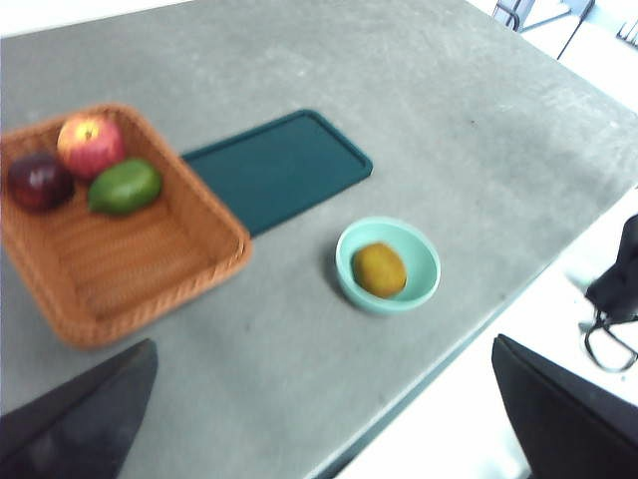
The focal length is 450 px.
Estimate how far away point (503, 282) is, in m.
0.586
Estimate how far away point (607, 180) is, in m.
0.759
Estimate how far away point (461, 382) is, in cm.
49.1
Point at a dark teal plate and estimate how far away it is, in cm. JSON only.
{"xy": [271, 172], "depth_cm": 62.7}
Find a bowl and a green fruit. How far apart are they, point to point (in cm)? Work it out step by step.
Bowl: at (420, 254), depth ≈ 53.9 cm
Green fruit: at (130, 185), depth ≈ 50.0 cm
Gap in the image plane ≈ 33.7 cm
Depth gap = 53.9 − 50.0 = 3.9 cm
Distance = √(gap in the image plane² + depth gap²) = √(33.7² + 3.9²) = 33.9 cm
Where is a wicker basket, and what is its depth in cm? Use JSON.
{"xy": [101, 273], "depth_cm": 48.2}
